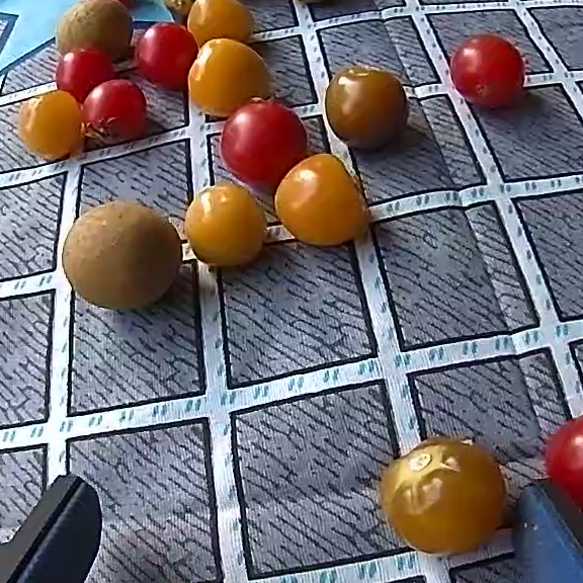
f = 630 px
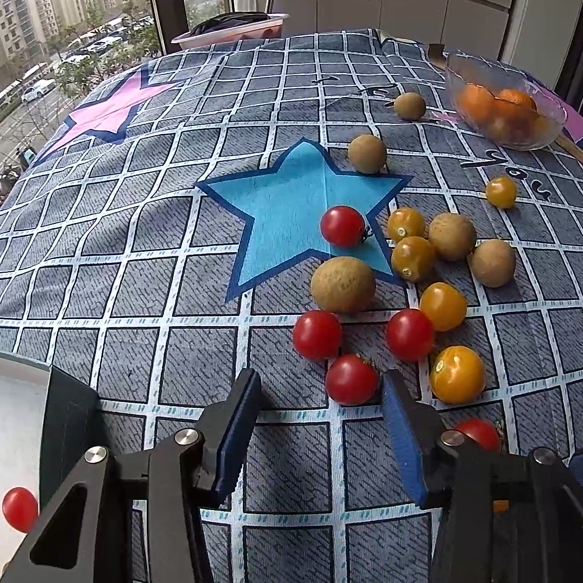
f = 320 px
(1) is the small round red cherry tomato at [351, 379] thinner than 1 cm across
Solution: Nope
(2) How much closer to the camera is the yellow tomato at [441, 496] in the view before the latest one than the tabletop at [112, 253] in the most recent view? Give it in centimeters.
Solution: 5.5
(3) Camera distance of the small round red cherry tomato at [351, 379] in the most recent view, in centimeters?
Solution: 11.2
